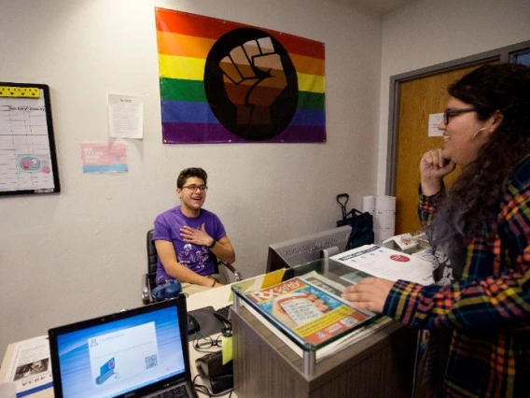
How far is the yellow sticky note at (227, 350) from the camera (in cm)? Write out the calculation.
Edge pixels: (226, 336), (226, 364)
Actual size ~ 8.1 cm
Apparent size = 364 - 336 = 28 px
Focal length ~ 300 px
Distance from the camera = focal length * actual size / apparent size = 300 * 8.1 / 28 = 86.8 cm
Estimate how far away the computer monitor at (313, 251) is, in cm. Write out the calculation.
Edge pixels: (267, 259), (349, 237)
Actual size ~ 34.2 cm
Apparent size = sqrt((349 - 267)**2 + (259 - 237)**2) = 85 px
Distance from the camera = focal length * actual size / apparent size = 300 * 34.2 / 85 = 120.7 cm
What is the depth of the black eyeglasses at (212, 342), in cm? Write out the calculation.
Edge pixels: (194, 349), (232, 334)
Actual size ~ 14.5 cm
Apparent size = sqrt((232 - 194)**2 + (349 - 334)**2) = 41 px
Distance from the camera = focal length * actual size / apparent size = 300 * 14.5 / 41 = 106.1 cm
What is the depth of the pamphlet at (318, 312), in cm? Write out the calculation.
Edge pixels: (243, 294), (376, 316)
Actual size ~ 32.5 cm
Apparent size = sqrt((376 - 243)**2 + (316 - 294)**2) = 135 px
Distance from the camera = focal length * actual size / apparent size = 300 * 32.5 / 135 = 72.2 cm
